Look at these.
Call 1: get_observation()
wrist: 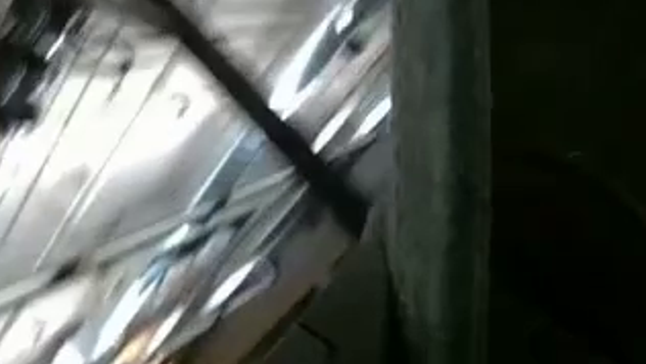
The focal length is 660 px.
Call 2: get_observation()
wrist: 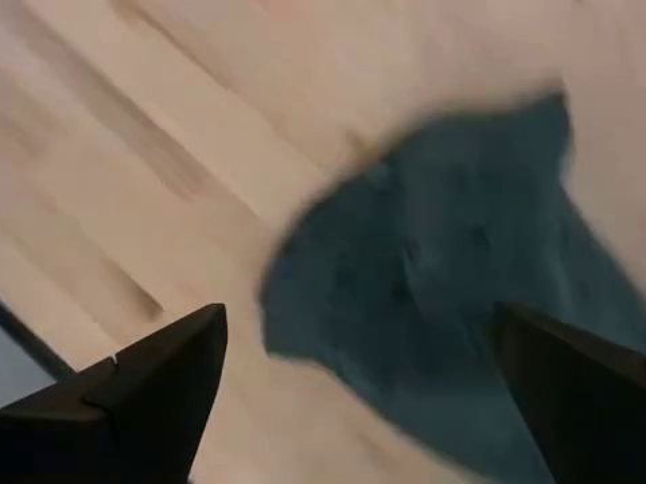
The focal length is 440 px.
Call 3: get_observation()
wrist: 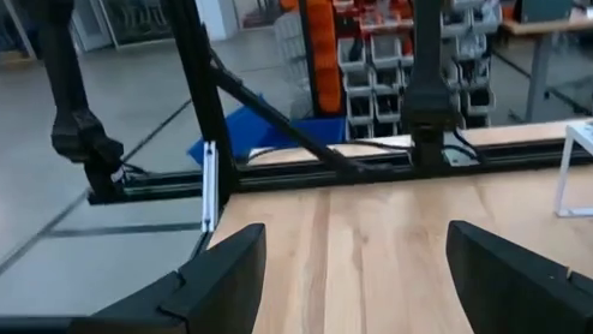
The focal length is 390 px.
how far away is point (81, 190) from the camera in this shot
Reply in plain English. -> Maybe 2.75 meters.
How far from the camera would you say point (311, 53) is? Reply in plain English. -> The camera is 2.61 meters from point (311, 53).
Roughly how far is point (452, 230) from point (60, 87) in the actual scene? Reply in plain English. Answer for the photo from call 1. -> 3.16 meters
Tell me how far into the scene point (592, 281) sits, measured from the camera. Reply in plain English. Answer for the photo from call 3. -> Depth: 0.07 meters.
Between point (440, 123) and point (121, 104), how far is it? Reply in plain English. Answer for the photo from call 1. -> It's about 3.72 meters.
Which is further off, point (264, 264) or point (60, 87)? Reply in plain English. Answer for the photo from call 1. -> I'd go with point (264, 264).
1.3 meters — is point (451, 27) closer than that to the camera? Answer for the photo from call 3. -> no
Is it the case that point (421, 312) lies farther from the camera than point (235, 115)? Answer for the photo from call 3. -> no
